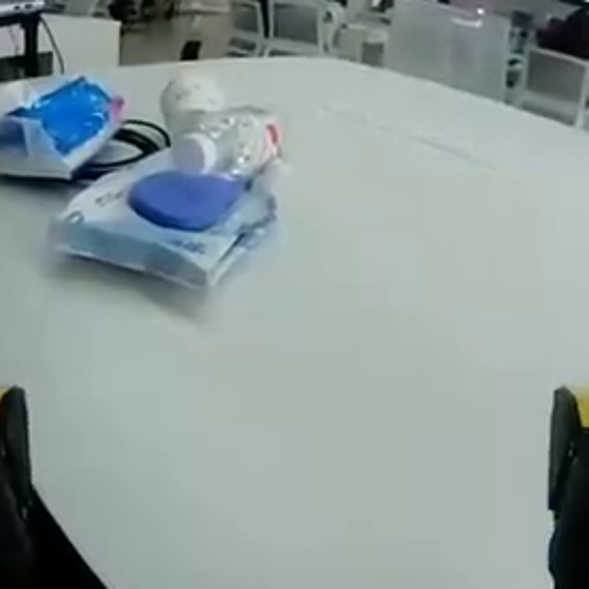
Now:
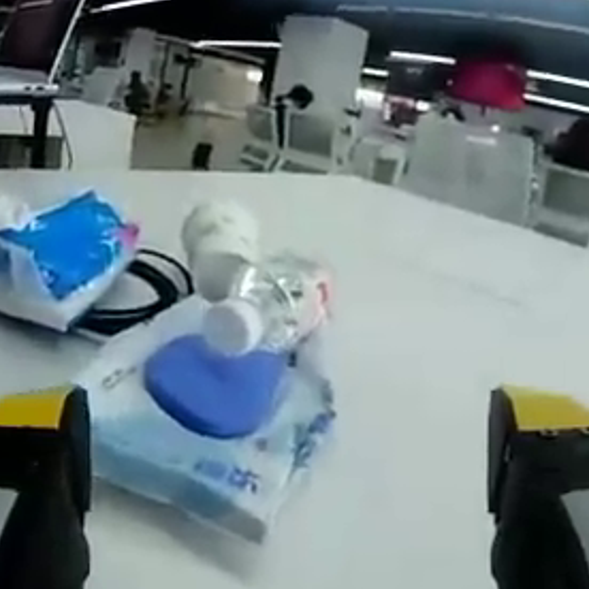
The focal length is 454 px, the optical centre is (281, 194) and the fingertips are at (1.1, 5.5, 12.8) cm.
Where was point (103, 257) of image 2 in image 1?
[96, 124]
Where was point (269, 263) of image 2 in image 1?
[228, 112]
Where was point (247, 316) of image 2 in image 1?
[205, 144]
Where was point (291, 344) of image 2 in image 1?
[246, 174]
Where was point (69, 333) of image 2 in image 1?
[72, 182]
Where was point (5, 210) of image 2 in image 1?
[16, 93]
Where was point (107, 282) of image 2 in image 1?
[100, 142]
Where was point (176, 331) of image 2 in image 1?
[154, 169]
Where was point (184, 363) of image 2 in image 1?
[159, 186]
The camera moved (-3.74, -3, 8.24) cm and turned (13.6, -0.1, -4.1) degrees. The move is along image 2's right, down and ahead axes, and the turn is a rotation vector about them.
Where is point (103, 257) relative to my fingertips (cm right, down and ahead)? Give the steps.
In image 1: (96, 124)
Lens distortion: too large to triangulate
Estimated depth ≈ 31.4 cm
Right of the camera ≈ -13.2 cm
Down from the camera ≈ 4.6 cm
From the fingertips = (right, down, depth) − fingertips = (-13.2, 4.6, 31.4) − (1.1, 5.5, 12.8) = (-14.3, -0.9, 18.6) cm
Between the fingers? no
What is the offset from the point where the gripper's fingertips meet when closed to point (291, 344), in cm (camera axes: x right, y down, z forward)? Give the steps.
In image 1: (246, 174)
Lens distortion: too large to triangulate
Estimated depth ≈ 29.2 cm
Right of the camera ≈ 0.6 cm
Down from the camera ≈ 10.1 cm
From the fingertips = (right, down, depth) − fingertips = (0.6, 10.1, 29.2) − (1.1, 5.5, 12.8) = (-0.5, 4.6, 16.4) cm
Between the fingers? no
